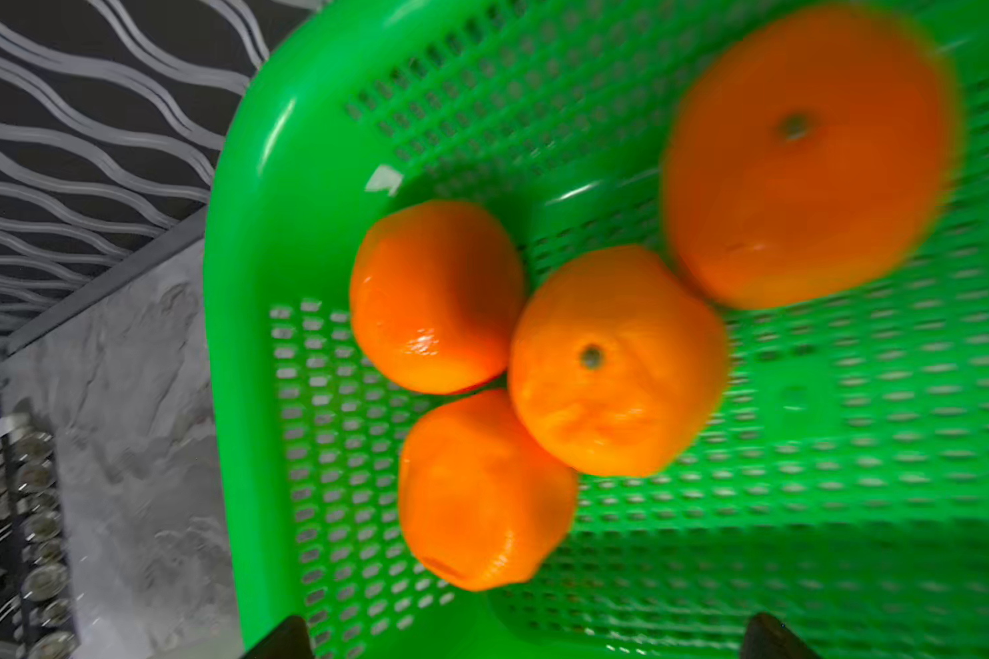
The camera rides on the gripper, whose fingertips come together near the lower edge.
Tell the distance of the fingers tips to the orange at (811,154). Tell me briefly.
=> My estimate: 12.9 cm.
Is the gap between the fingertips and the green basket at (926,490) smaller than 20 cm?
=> yes
